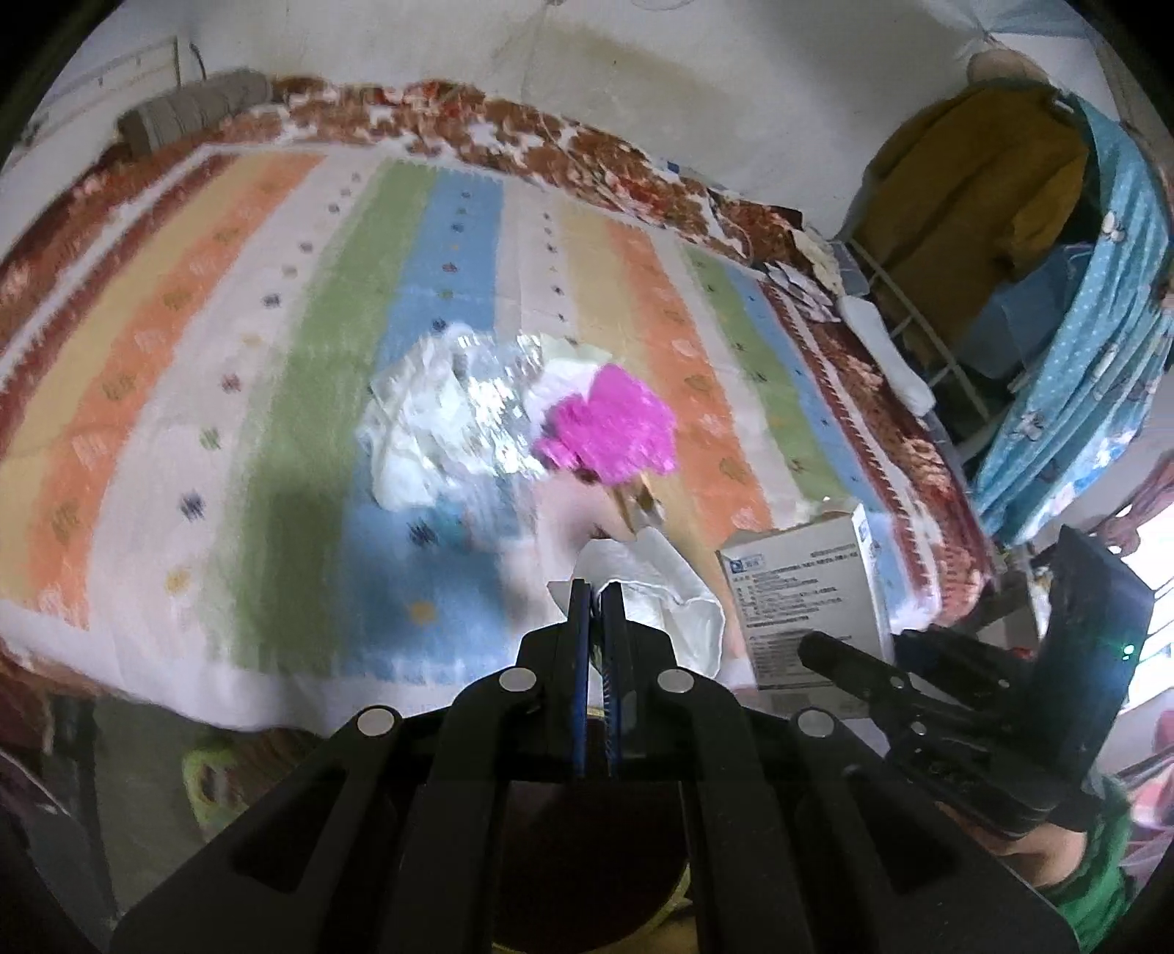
Question: If this photo were printed and then turned round through a full circle, which side would the box located at <805, 577> be on, left or right?
Answer: right

Question: After spinning the image half a turn, is the box located at <805, 577> on the right-hand side?
Answer: no

